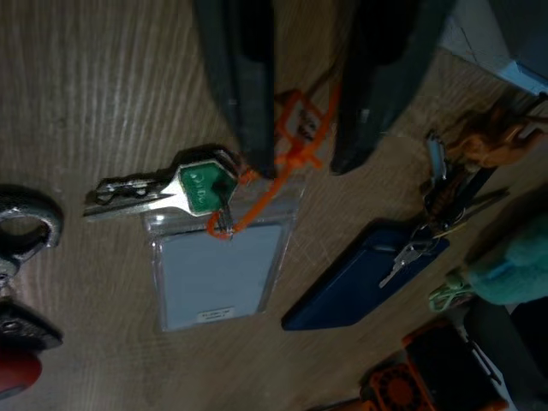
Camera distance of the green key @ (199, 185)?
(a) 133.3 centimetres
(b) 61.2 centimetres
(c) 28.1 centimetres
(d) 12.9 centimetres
(d)
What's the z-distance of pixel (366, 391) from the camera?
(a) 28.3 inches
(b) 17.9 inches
(b)
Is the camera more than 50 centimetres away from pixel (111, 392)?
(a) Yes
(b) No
(b)
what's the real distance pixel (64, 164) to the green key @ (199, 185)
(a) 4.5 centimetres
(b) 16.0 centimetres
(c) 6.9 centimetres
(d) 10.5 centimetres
(a)
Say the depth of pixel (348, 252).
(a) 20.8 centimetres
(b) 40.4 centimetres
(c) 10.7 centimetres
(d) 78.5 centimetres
(a)
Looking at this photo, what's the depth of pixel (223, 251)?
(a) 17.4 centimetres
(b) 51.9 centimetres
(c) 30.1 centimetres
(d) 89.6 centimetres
(a)
